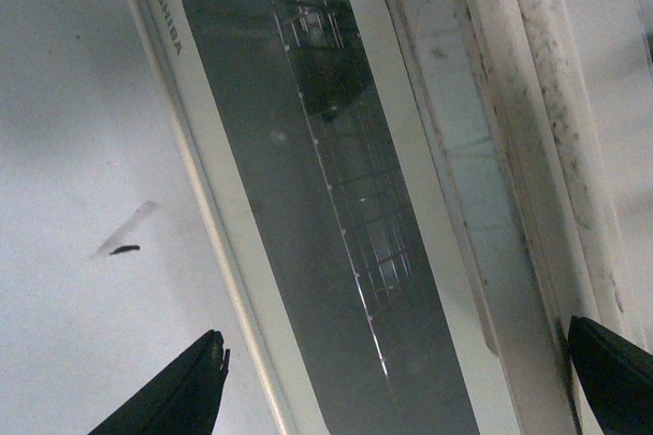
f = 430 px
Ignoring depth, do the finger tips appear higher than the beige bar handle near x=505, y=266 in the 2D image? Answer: No
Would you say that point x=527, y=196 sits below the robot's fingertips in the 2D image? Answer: No
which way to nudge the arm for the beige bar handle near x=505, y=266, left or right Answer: Right
